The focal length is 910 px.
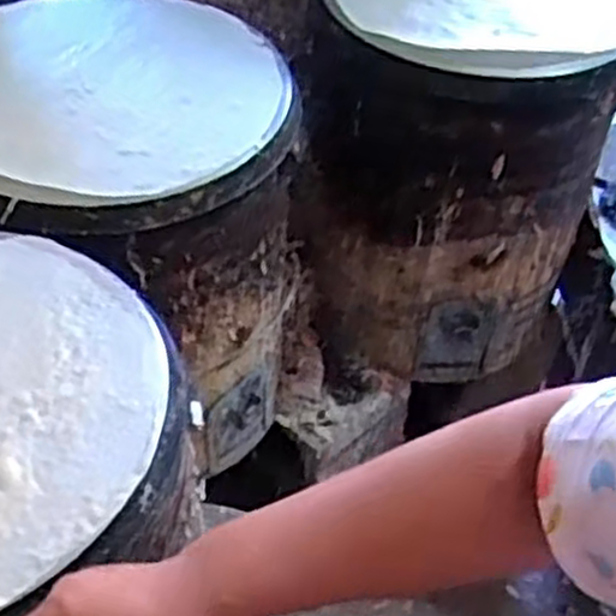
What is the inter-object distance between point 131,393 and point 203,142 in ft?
1.043

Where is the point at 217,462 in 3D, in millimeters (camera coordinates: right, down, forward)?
(-117, 202, 1168)

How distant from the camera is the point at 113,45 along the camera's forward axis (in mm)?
960

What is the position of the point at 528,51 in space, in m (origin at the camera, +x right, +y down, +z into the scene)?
(0.226, -0.262, 0.950)

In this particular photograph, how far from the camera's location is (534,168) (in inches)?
41.37

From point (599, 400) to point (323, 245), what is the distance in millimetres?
832

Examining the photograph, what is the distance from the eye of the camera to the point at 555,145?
103.8 centimetres

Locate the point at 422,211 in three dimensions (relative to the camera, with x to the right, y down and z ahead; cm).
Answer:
(13.5, -11.3, 109.0)

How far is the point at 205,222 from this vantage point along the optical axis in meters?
0.877

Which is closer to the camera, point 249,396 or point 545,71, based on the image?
point 545,71

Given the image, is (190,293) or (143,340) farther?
(190,293)

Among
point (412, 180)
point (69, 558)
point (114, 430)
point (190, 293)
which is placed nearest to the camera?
point (69, 558)

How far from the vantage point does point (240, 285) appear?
984mm

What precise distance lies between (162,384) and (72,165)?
0.286 meters

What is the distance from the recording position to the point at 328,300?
1.278 meters

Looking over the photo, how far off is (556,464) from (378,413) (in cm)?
84.9

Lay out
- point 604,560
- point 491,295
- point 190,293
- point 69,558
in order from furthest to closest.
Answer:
point 491,295
point 190,293
point 69,558
point 604,560

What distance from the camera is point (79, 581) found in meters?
0.480

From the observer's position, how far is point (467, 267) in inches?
45.03

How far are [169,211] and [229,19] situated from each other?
30.1 centimetres

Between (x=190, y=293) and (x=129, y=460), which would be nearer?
(x=129, y=460)

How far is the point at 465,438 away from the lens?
0.486 m

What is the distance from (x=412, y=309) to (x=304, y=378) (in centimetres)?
18.1
